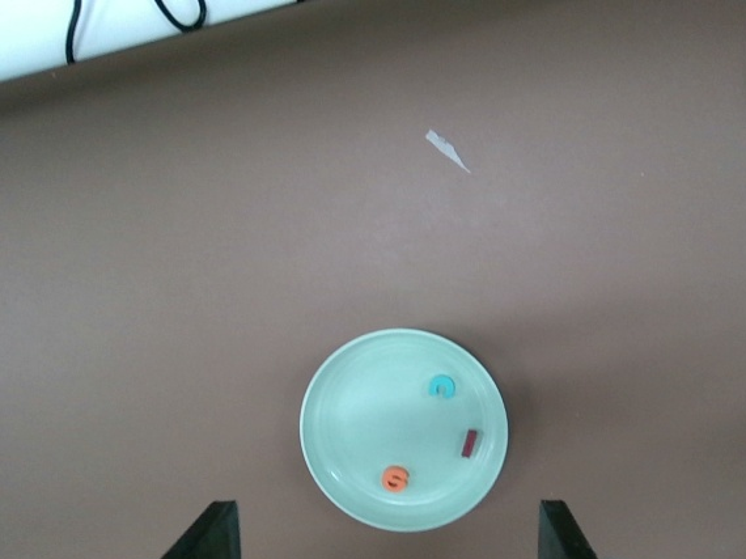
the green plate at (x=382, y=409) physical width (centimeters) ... 19.7
